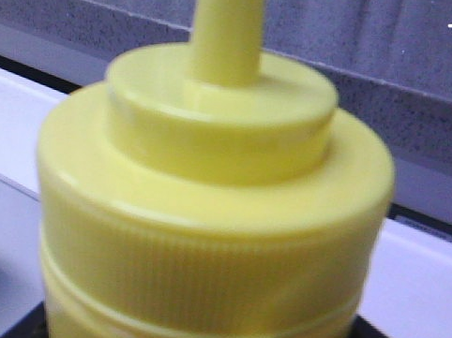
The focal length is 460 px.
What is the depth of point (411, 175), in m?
0.314
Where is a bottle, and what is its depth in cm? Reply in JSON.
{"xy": [215, 197], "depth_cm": 6.5}
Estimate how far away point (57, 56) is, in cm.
43.9
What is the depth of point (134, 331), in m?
0.069
